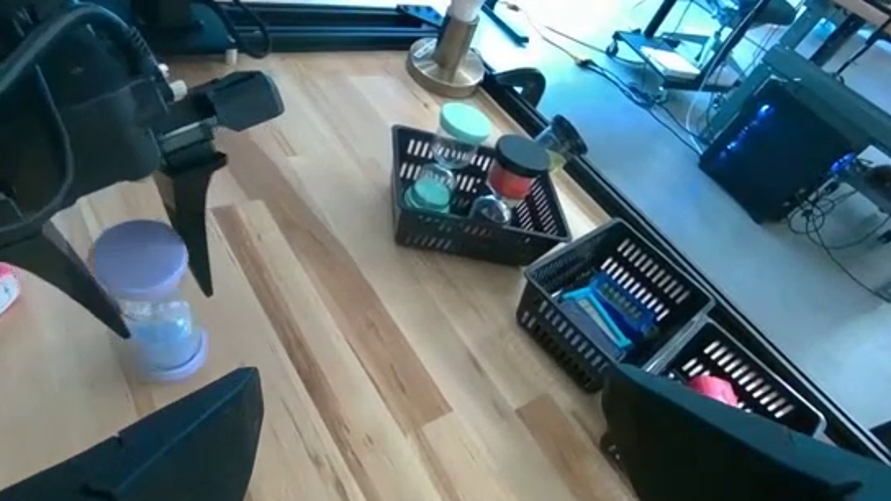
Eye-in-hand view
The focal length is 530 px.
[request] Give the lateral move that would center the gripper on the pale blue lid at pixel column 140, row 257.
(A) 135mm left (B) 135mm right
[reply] A
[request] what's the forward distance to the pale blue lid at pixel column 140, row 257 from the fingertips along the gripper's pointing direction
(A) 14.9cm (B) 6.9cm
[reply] A
